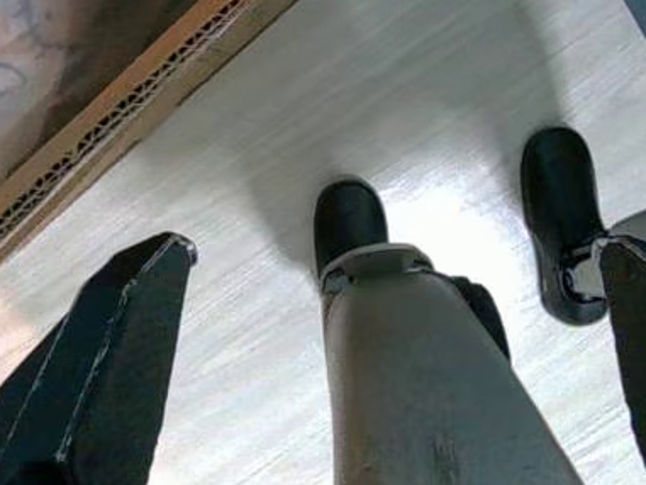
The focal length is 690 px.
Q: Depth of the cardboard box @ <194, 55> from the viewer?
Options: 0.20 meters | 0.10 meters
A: 0.20 meters
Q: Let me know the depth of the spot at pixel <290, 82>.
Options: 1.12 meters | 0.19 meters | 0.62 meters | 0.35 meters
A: 0.62 meters
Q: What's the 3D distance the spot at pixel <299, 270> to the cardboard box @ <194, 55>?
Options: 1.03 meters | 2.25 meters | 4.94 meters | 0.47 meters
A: 0.47 meters
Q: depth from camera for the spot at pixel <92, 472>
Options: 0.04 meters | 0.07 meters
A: 0.07 meters
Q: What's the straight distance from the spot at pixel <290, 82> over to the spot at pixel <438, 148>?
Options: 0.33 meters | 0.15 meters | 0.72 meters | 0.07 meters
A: 0.15 meters
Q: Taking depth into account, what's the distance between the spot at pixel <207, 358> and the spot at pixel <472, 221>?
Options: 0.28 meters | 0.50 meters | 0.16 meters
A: 0.28 meters
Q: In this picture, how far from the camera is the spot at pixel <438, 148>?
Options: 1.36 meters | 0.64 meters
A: 0.64 meters
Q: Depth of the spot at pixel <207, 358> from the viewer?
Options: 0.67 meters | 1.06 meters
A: 0.67 meters
